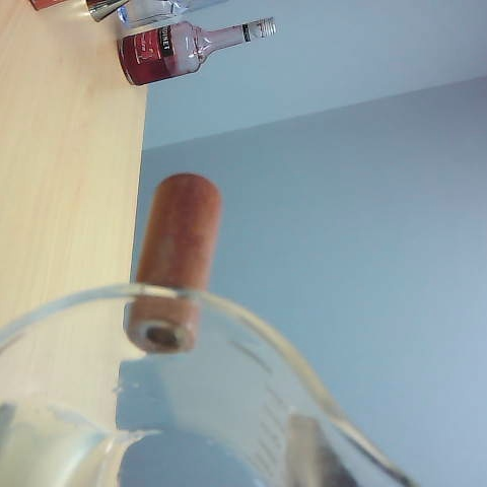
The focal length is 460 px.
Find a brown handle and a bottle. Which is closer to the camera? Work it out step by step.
Brown handle: pixel (179, 244), depth ≈ 10.2 cm
Bottle: pixel (169, 51), depth ≈ 80.4 cm
Compare the depths: 10.2 < 80.4
Closer: brown handle
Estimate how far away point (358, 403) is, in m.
1.418
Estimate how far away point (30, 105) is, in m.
0.539
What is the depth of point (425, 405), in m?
1.349
